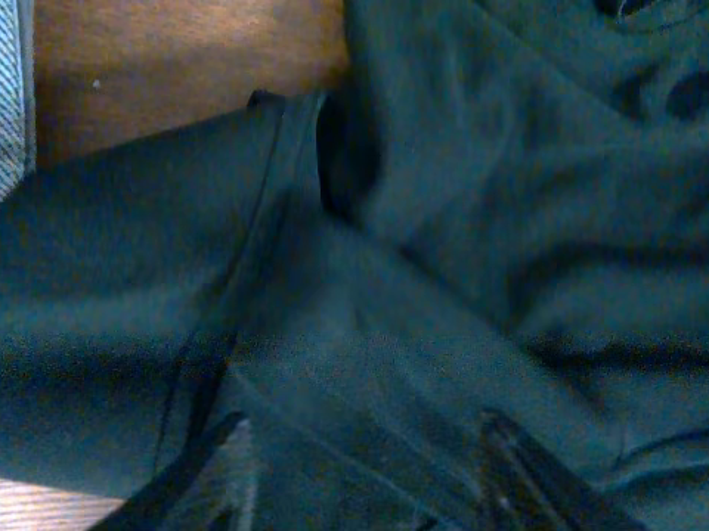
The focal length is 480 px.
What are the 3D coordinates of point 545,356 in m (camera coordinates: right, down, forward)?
(0.080, 0.038, 0.196)

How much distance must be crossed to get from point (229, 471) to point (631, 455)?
187mm

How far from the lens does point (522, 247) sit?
20.0 centimetres

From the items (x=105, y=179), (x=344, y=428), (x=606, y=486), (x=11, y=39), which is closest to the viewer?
(x=11, y=39)

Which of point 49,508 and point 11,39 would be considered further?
point 49,508

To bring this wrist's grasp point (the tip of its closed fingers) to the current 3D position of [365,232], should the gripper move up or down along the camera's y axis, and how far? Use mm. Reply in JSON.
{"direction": "up", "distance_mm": 46}

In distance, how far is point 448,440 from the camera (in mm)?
176

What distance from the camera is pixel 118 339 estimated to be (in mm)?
151

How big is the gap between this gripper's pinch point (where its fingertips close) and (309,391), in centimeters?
7.1

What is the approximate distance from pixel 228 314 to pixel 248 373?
2.1 cm

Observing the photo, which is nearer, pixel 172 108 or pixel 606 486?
pixel 172 108

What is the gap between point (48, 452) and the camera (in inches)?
5.49

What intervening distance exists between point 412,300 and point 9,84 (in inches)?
5.34

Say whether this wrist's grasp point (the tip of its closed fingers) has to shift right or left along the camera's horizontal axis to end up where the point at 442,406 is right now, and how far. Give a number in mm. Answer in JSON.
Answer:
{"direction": "right", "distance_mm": 31}

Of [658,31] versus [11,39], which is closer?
[11,39]

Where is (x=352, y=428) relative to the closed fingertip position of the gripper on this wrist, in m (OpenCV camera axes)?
(-0.003, 0.023, 0.073)

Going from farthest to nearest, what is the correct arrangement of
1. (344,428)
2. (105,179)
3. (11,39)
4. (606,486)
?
(606,486) > (344,428) > (105,179) > (11,39)

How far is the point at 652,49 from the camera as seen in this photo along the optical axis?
0.710 ft

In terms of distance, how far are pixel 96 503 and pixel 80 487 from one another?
0.084 ft

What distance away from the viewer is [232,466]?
0.08 metres

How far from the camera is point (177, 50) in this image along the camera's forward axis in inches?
6.47

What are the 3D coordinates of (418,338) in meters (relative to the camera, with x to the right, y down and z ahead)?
(0.024, 0.027, 0.178)

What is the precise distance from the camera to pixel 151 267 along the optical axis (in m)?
0.15

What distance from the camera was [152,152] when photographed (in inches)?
6.06

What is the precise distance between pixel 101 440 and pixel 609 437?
7.31 inches

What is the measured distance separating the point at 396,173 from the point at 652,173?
131 mm

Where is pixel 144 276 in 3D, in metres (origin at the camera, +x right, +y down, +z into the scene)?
(-0.065, 0.003, 0.150)
